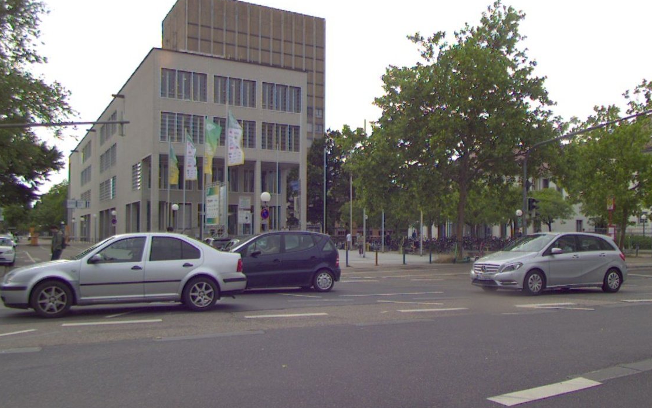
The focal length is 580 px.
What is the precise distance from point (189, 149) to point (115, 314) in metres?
39.6

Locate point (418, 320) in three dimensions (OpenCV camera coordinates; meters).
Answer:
(1.47, 1.77, 9.09)

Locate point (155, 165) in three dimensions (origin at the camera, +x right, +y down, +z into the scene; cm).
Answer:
(-1687, -357, 5723)

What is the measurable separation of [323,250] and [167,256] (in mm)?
5414

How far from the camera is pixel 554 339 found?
774 cm

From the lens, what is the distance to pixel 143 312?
9955mm

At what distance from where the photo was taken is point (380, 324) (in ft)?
28.7

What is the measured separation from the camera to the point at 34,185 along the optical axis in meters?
79.5

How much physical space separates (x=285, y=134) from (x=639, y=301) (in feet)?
179

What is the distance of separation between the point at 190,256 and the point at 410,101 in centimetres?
1926

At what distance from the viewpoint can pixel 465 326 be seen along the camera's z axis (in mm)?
8644

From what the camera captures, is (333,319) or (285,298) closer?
(333,319)

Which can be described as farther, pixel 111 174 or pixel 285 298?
pixel 111 174

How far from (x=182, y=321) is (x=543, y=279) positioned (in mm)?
9241

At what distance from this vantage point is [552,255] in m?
14.4

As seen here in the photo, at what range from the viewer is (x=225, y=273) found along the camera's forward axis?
35.9 ft

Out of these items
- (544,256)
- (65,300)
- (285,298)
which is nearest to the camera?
(65,300)

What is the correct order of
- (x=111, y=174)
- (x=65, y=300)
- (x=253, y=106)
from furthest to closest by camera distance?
1. (x=111, y=174)
2. (x=253, y=106)
3. (x=65, y=300)

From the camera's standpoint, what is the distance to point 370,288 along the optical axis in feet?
49.2

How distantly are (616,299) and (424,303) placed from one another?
4288 mm

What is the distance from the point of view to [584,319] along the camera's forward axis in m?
9.54

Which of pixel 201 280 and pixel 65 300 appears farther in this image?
pixel 201 280

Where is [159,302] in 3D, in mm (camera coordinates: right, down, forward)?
(-3329, 1883, 11476)
